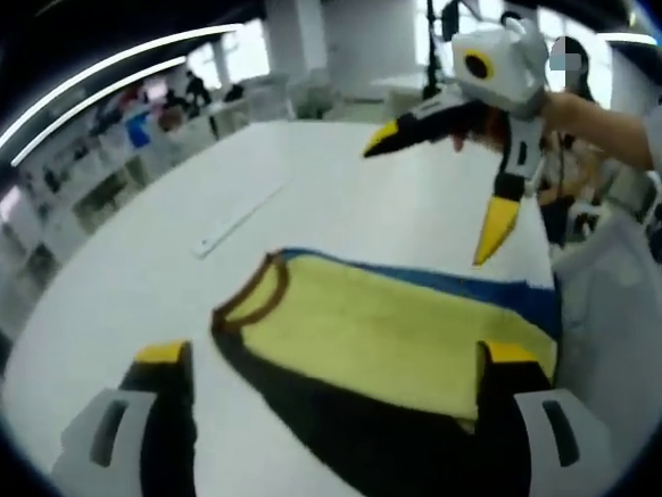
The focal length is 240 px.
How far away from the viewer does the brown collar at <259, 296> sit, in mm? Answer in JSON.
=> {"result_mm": 314}
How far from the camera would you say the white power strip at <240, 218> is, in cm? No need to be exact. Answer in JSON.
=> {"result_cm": 46}
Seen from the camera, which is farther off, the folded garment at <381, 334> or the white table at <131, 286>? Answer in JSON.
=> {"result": "white table"}
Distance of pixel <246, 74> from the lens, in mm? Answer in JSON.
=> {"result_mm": 3863}
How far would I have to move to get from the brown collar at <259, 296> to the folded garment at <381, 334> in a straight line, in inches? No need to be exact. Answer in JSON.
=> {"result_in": 7}
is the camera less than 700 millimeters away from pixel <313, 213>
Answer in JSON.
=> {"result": true}
